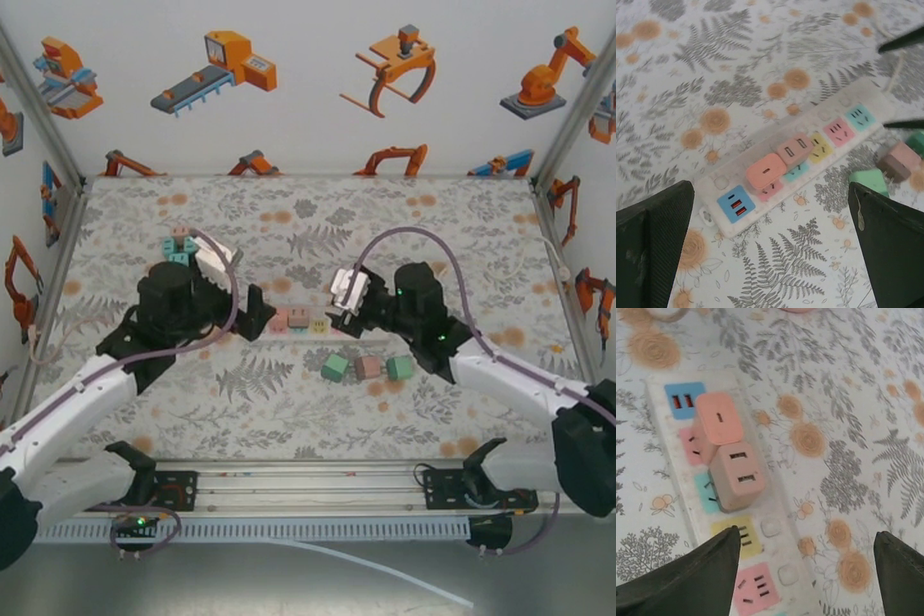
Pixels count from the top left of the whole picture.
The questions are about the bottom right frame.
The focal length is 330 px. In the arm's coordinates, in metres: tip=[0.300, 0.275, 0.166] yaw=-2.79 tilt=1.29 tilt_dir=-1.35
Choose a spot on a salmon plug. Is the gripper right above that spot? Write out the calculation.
Salmon plug: at (718, 417)
Spot straight below the gripper: (729, 580)
Error right in the image ≈ -0.036 m
Error up in the image ≈ 0.106 m
Image right, in the arm's axes = (cos(yaw), sin(yaw)) = (cos(-2.79), sin(-2.79)) = (-0.939, -0.344)
Image up, in the arm's axes = (-sin(yaw), cos(yaw)) = (0.344, -0.939)
Move = error right × image right + error up × image up = -0.036 × (-0.939, -0.344) + 0.106 × (0.344, -0.939) = (0.070, -0.087) m
Goal = tip + move = (0.300, 0.275) + (0.070, -0.087) = (0.370, 0.188) m
Distance to move = √(0.070² + (-0.087)²) = 0.112 m
Lined up (within 0.02 m)? 0.112 ≥ 0.02, so no
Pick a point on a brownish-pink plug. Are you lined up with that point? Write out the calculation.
Brownish-pink plug: at (738, 474)
Spot straight below the gripper: (729, 580)
Error right in the image ≈ -0.017 m (measured parallel to the ground, though from here the point appears right of the landing spot)
Error up in the image ≈ 0.062 m
Image right, in the arm's axes = (cos(yaw), sin(yaw)) = (cos(-2.79), sin(-2.79)) = (-0.939, -0.344)
Image up, in the arm's axes = (-sin(yaw), cos(yaw)) = (0.344, -0.939)
Move = error right × image right + error up × image up = -0.017 × (-0.939, -0.344) + 0.062 × (0.344, -0.939) = (0.037, -0.052) m
Goal = tip + move = (0.300, 0.275) + (0.037, -0.052) = (0.337, 0.223) m
Distance to move = √(0.037² + (-0.052)²) = 0.064 m
Lined up (within 0.02 m)? 0.064 ≥ 0.02, so no
